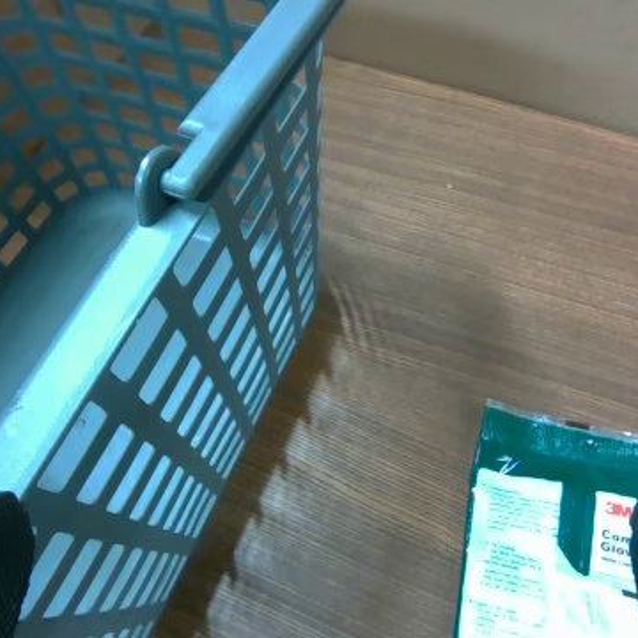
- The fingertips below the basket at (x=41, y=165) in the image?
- Yes.
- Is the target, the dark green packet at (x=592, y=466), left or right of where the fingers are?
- Right, I think.
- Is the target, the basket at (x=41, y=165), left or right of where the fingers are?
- Left, I think.
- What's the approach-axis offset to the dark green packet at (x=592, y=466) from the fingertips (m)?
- 0.219 m in the pointing direction.
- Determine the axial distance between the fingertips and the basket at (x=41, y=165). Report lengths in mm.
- 367 mm along the approach axis.
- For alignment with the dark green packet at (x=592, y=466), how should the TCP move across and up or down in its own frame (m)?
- It's 0.167 m right and 0.174 m down.
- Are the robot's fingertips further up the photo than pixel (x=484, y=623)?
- Yes.
